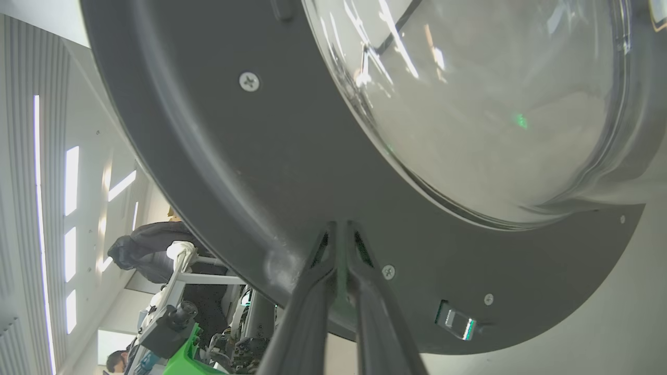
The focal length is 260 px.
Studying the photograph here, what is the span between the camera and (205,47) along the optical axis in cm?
9.8

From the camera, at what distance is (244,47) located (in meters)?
0.101

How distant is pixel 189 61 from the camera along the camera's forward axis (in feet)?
0.322

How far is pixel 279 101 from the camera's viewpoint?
0.109 m
